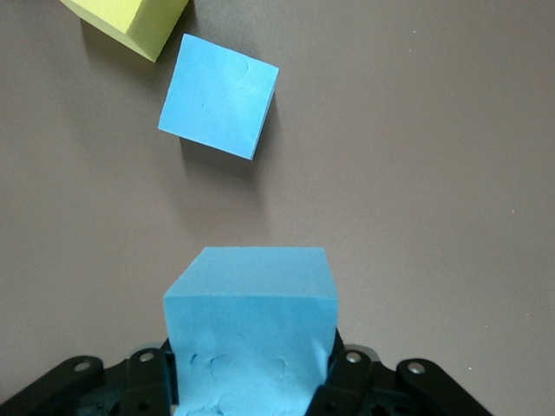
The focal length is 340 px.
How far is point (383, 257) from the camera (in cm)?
29.1
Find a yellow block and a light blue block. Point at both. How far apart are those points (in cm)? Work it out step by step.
Yellow block: pixel (140, 23), depth ~ 20.5 cm
Light blue block: pixel (220, 93), depth ~ 20.6 cm
Gap in the image plane ~ 6.6 cm
Depth gap = 20.6 - 20.5 = 0.1 cm
Distance = sqrt(gap in the image plane**2 + depth gap**2) = sqrt(6.6**2 + 0.1**2) = 6.6 cm
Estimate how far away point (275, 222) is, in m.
0.28
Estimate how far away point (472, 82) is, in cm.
27.5
